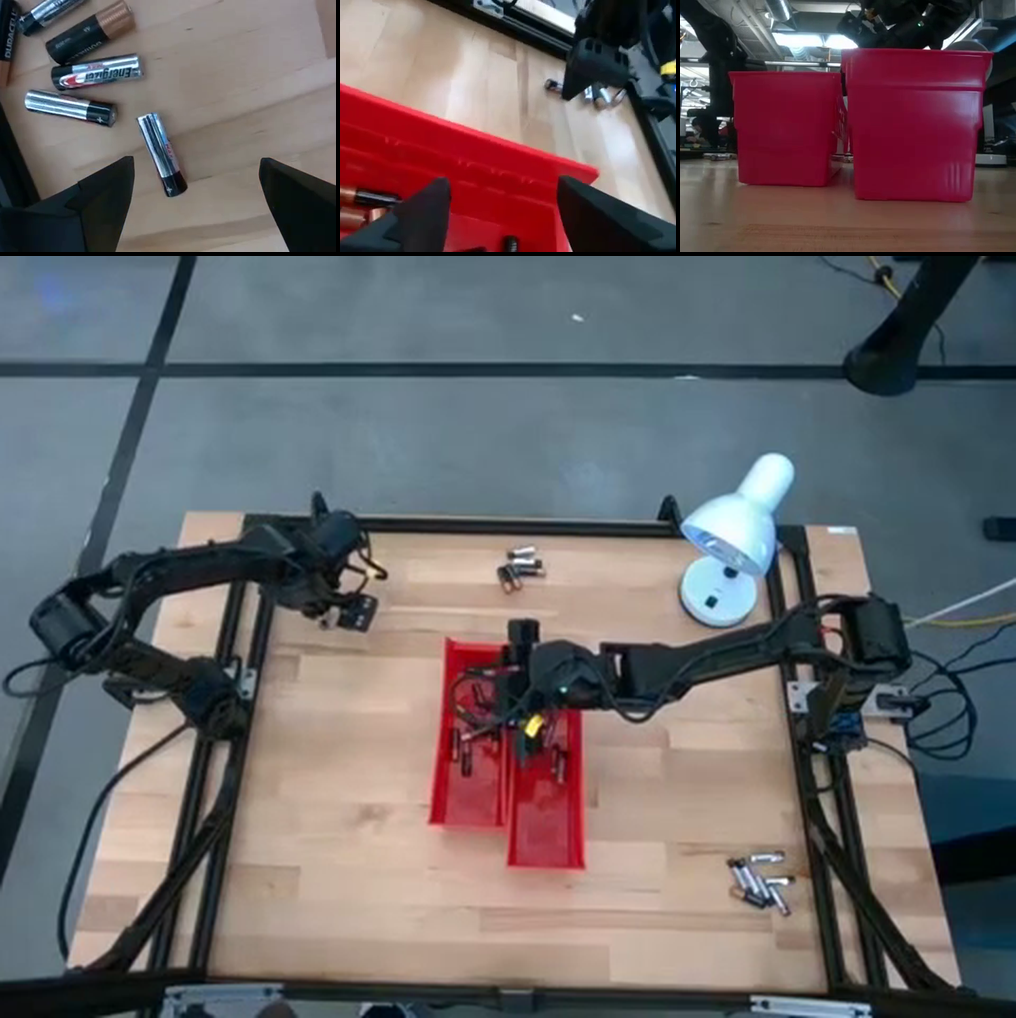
Left or right of the gripper: the red tray at (460,147)?
1. right 2. left
2. left
Estimate depth: the red tray at (460,147).
1. 0.54 m 2. 0.99 m 3. 0.16 m 4. 0.30 m
3. 0.16 m
